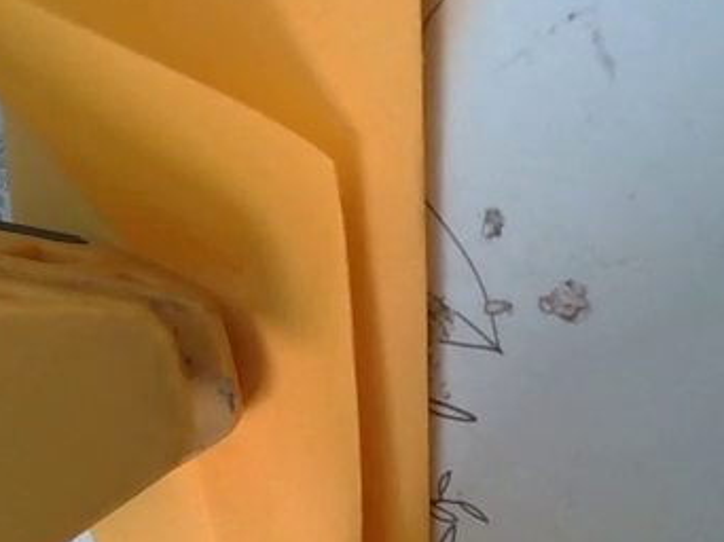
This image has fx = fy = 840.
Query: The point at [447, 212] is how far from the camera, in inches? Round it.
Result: ~3 in
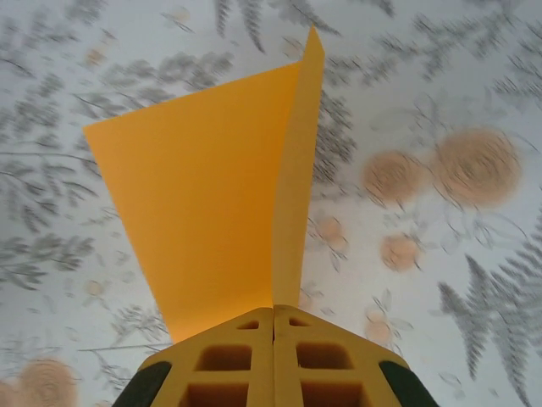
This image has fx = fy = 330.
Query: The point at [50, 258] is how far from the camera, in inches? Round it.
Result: ~9 in
